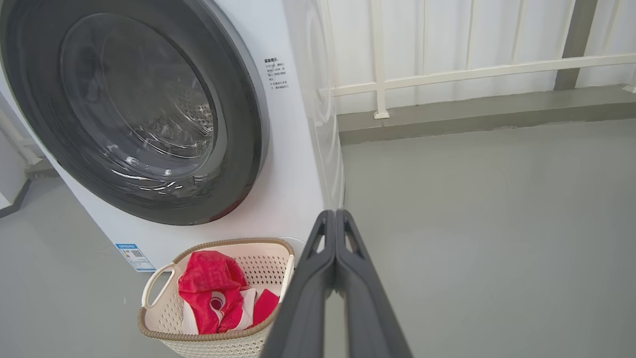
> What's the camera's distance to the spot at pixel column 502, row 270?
about 23.4 inches
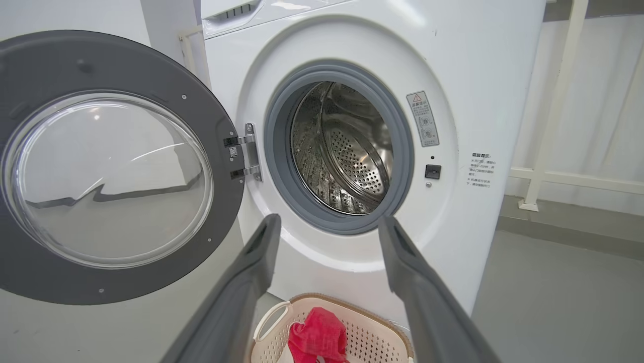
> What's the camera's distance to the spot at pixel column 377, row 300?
about 20.8 inches
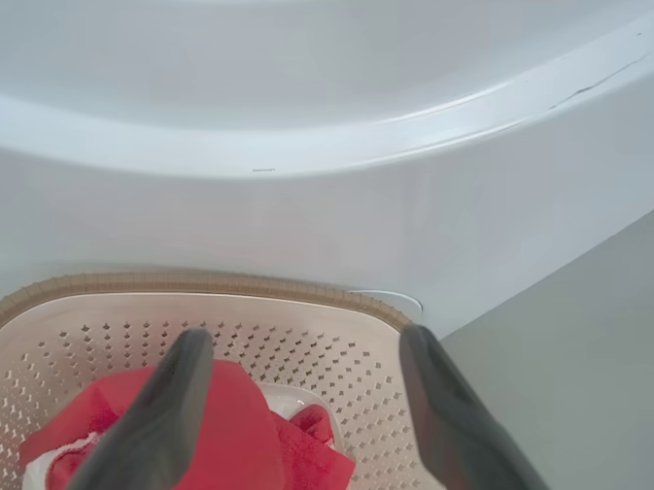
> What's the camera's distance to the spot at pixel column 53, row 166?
about 8.8 inches
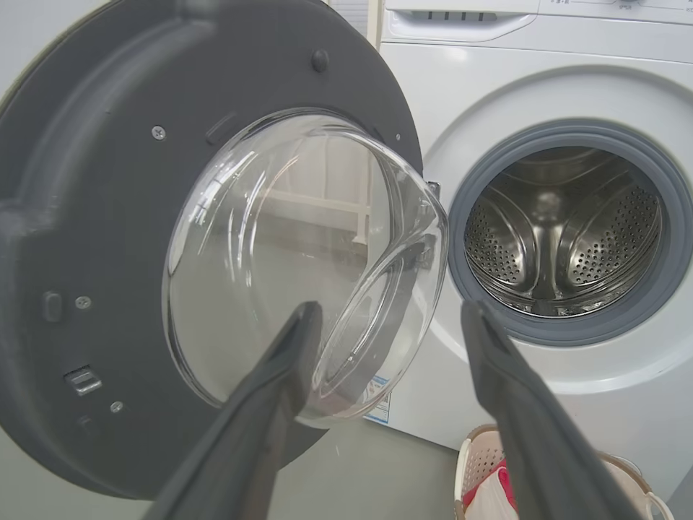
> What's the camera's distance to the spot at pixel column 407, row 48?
about 19.3 inches
